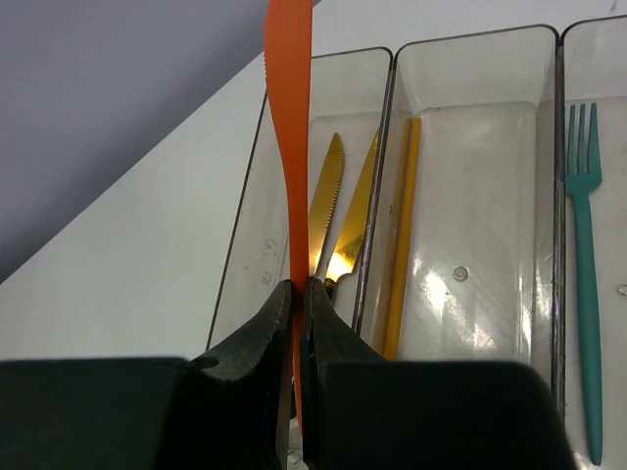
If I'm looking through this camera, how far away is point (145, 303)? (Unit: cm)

Roughly 30.2 cm from the viewpoint.

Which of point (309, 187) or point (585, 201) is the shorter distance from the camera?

Point (585, 201), by the look of it.

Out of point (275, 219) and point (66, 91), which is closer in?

Point (275, 219), I think.

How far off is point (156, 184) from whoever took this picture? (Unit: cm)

Estimated at 33.9 cm.

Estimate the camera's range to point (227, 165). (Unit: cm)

That's 31.4 cm.

